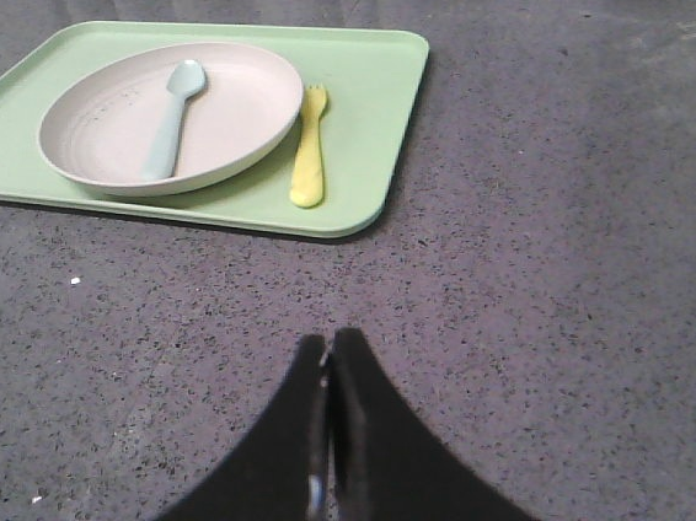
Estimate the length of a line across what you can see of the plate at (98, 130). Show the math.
Actual size ~ 19.1 cm
Edges: (40, 146), (301, 94)
Size in pixels = sqrt((301 - 40)**2 + (146 - 94)**2) = 266 px
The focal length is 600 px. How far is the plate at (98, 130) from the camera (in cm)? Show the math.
Distance from the camera = focal length * actual size / size in pixels = 600 * 19.1 / 266 = 43.1 cm
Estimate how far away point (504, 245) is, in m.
0.357
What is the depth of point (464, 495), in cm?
6.4
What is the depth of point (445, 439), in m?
0.271
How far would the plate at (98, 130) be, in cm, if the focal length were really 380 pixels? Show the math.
Distance from the camera = focal length * actual size / size in pixels = 380 * 19.1 / 266 = 27.3 cm
